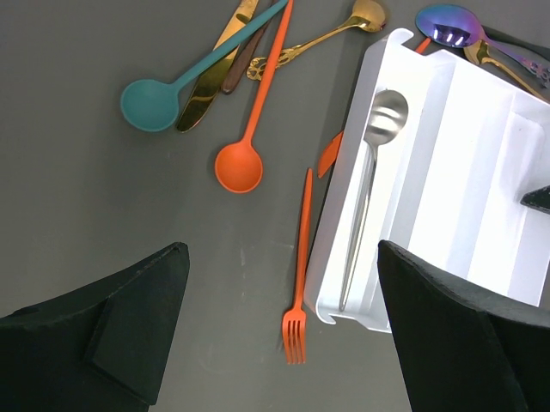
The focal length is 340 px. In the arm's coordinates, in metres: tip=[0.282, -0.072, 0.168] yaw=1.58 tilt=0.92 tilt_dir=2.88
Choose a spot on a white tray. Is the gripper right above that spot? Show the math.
White tray: pixel (470, 150)
Spot straight below the gripper: (226, 228)
Gap right in the picture ≈ 0.270 m
Gap up in the picture ≈ 0.082 m
Picture right, in the arm's axes = (cos(yaw), sin(yaw)) = (cos(1.58), sin(1.58)) = (-0.009, 1.000)
Picture up, in the arm's axes = (-sin(yaw), cos(yaw)) = (-1.000, -0.009)
Move = gap right * picture right + gap up * picture up = 0.270 * (-0.009, 1.000) + 0.082 * (-1.000, -0.009) = (-0.084, 0.269) m
Goal = tip + move = (0.282, -0.072) + (-0.084, 0.269) = (0.198, 0.197) m
Length of the move = sqrt((-0.084)^2 + 0.269^2) = 0.282 m
Lined up (within 0.02 m)? 0.282 >= 0.02, so no
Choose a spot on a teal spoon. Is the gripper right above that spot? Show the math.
Teal spoon: pixel (149, 103)
Spot straight below the gripper: (226, 228)
Gap right in the picture ≈ -0.063 m
Gap up in the picture ≈ 0.101 m
Picture right, in the arm's axes = (cos(yaw), sin(yaw)) = (cos(1.58), sin(1.58)) = (-0.009, 1.000)
Picture up, in the arm's axes = (-sin(yaw), cos(yaw)) = (-1.000, -0.009)
Move = gap right * picture right + gap up * picture up = -0.063 * (-0.009, 1.000) + 0.101 * (-1.000, -0.009) = (-0.100, -0.064) m
Goal = tip + move = (0.282, -0.072) + (-0.100, -0.064) = (0.182, -0.136) m
Length of the move = sqrt((-0.100)^2 + (-0.064)^2) = 0.119 m
Lined up (within 0.02 m)? 0.119 >= 0.02, so no
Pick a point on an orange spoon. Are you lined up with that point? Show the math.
Orange spoon: pixel (237, 166)
Spot straight below the gripper: (226, 228)
Gap right in the picture ≈ 0.008 m
Gap up in the picture ≈ 0.054 m
Picture right, in the arm's axes = (cos(yaw), sin(yaw)) = (cos(1.58), sin(1.58)) = (-0.009, 1.000)
Picture up, in the arm's axes = (-sin(yaw), cos(yaw)) = (-1.000, -0.009)
Move = gap right * picture right + gap up * picture up = 0.008 * (-0.009, 1.000) + 0.054 * (-1.000, -0.009) = (-0.054, 0.008) m
Goal = tip + move = (0.282, -0.072) + (-0.054, 0.008) = (0.228, -0.064) m
Length of the move = sqrt((-0.054)^2 + 0.008^2) = 0.055 m
Lined up (within 0.02 m)? 0.055 >= 0.02, so no
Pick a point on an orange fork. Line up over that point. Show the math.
Orange fork: pixel (295, 318)
Spot straight below the gripper: (226, 228)
Gap right in the picture ≈ 0.064 m
Gap up in the picture ≈ -0.086 m
Picture right, in the arm's axes = (cos(yaw), sin(yaw)) = (cos(1.58), sin(1.58)) = (-0.009, 1.000)
Picture up, in the arm's axes = (-sin(yaw), cos(yaw)) = (-1.000, -0.009)
Move = gap right * picture right + gap up * picture up = 0.064 * (-0.009, 1.000) + (-0.086) * (-1.000, -0.009) = (0.085, 0.065) m
Goal = tip + move = (0.282, -0.072) + (0.085, 0.065) = (0.367, -0.007) m
Length of the move = sqrt(0.085^2 + 0.065^2) = 0.107 m
Already lined up (within 0.02 m)? 0.107 >= 0.02, so no
